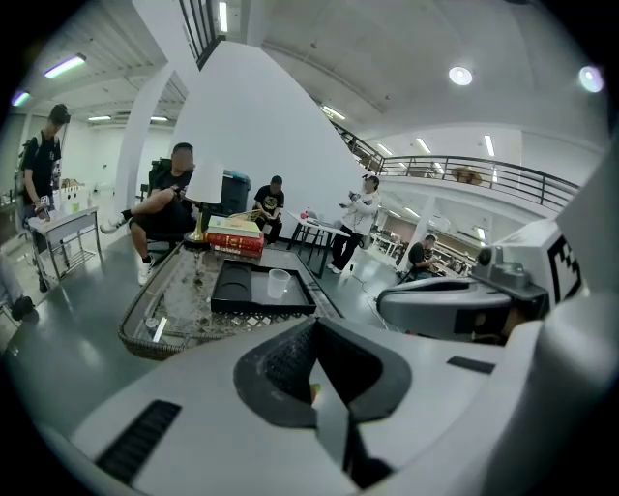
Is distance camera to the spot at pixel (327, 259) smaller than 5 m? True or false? True
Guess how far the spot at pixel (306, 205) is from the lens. 2.83 m
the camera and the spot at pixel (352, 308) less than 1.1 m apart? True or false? False
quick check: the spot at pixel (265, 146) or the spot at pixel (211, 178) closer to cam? The spot at pixel (211, 178)
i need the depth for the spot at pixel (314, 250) 3.11 m
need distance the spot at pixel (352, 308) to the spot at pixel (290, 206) 2.05 m
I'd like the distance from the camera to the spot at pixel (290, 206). 2.71 m
